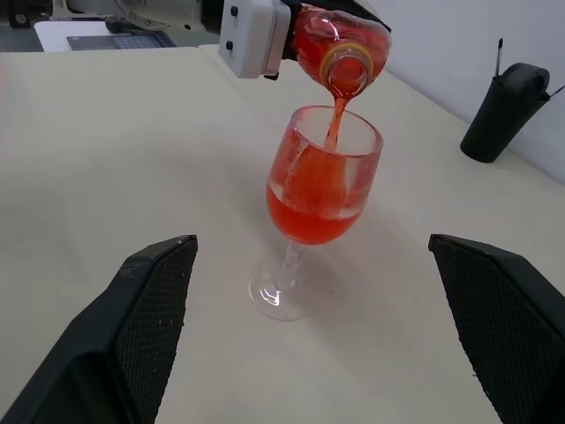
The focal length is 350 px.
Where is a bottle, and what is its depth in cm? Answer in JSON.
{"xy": [342, 48], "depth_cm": 19.8}
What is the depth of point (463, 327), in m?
0.086
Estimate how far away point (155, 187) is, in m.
0.386
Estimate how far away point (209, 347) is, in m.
0.270
